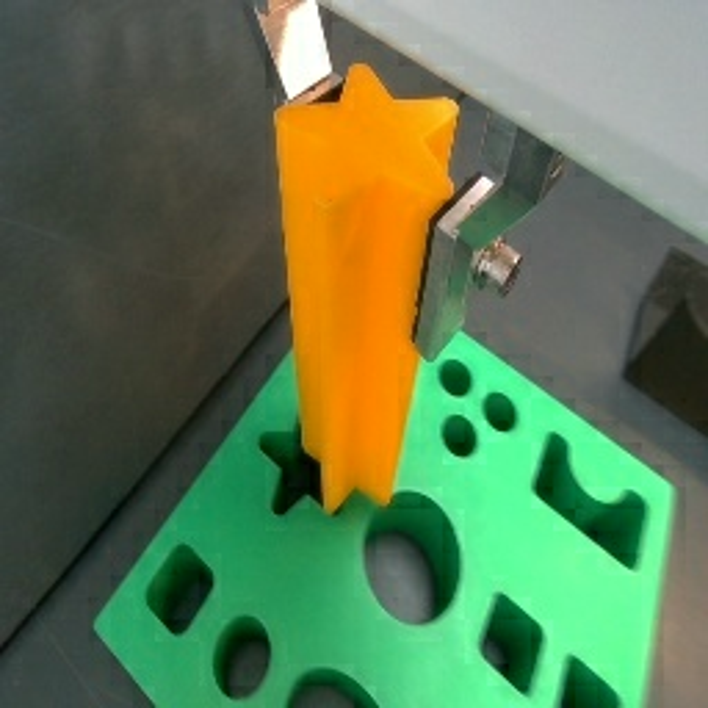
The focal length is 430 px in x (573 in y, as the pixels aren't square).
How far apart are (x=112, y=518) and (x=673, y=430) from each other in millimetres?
417

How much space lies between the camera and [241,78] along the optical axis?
1.040 ft

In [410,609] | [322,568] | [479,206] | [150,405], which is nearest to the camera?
[479,206]

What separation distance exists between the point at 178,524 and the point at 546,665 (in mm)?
195

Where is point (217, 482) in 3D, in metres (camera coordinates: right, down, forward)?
(-0.072, 0.052, 0.241)

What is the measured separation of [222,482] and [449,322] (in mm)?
158

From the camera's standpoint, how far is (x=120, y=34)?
0.260 m

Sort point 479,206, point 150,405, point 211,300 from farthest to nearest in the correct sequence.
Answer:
point 211,300 → point 150,405 → point 479,206

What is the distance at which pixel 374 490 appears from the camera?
0.229 metres

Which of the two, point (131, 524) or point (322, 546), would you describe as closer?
point (322, 546)

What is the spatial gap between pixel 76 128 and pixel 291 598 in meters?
0.231

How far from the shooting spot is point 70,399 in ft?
0.824

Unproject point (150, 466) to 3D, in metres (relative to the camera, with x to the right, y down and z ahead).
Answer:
(-0.133, 0.056, 0.294)

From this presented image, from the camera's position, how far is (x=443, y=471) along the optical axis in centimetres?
25.5

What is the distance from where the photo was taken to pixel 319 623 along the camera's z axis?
213 mm

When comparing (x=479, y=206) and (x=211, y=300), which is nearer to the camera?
(x=479, y=206)

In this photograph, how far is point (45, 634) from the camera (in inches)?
9.69

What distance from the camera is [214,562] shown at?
0.222 meters

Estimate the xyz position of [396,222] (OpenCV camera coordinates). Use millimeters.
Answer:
(14, -29, 123)

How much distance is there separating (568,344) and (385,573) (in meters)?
0.223

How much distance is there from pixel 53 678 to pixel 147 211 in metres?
0.210

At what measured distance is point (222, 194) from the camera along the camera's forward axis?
0.312 m

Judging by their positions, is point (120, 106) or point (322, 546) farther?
point (120, 106)
